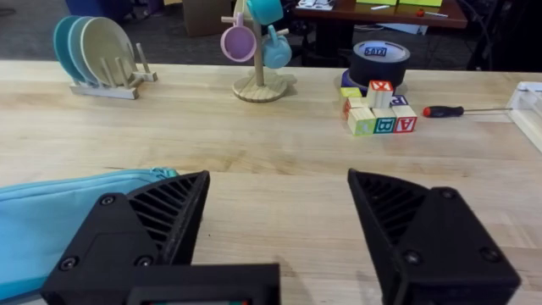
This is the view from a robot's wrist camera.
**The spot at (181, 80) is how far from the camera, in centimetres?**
~59.9 cm.

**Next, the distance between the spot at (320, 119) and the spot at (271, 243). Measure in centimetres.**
~23.7 cm.

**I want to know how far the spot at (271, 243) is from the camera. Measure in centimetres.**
~32.6 cm.

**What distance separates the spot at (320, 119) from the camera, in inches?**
~19.6 in.

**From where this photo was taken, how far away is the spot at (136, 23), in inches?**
~135.8 in.

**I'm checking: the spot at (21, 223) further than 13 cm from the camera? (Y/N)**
Y.

